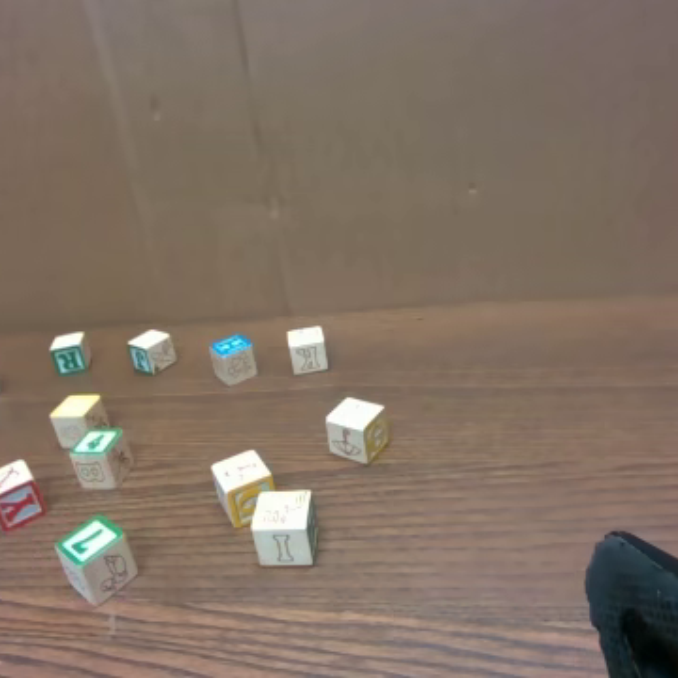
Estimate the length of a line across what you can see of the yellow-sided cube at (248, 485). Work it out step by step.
Physical size ≈ 3.1 cm
Endpoints: (221, 498), (269, 476)
Apparent size = √((269 − 221)² + (498 − 476)²) = 53 px
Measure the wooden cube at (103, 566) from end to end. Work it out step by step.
Physical size ≈ 4.0 cm
Endpoints: (77, 530), (119, 588)
Apparent size = √((119 − 77)² + (588 − 530)²) = 72 px
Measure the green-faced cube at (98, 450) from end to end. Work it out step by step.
Physical size ≈ 4.4 cm
Endpoints: (91, 430), (112, 488)
Apparent size = √((112 − 91)² + (488 − 430)²) = 62 px
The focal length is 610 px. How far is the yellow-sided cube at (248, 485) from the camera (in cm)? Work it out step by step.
Depth = focal length × physical size ÷ apparent size = 610 × 3.1 ÷ 53 = 35.7 cm
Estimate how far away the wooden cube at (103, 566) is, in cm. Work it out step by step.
Depth = focal length × physical size ÷ apparent size = 610 × 4.0 ÷ 72 = 33.9 cm
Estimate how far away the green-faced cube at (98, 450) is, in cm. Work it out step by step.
Depth = focal length × physical size ÷ apparent size = 610 × 4.4 ÷ 62 = 43.3 cm
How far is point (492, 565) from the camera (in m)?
0.317
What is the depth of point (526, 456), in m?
0.390
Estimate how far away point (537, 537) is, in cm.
32.9
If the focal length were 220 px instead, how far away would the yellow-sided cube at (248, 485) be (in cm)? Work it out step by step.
Depth = focal length × physical size ÷ apparent size = 220 × 3.1 ÷ 53 = 12.9 cm
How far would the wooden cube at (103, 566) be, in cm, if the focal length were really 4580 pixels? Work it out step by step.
Depth = focal length × physical size ÷ apparent size = 4580 × 4.0 ÷ 72 = 254.4 cm
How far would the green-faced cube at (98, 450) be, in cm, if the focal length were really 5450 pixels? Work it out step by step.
Depth = focal length × physical size ÷ apparent size = 5450 × 4.4 ÷ 62 = 386.8 cm
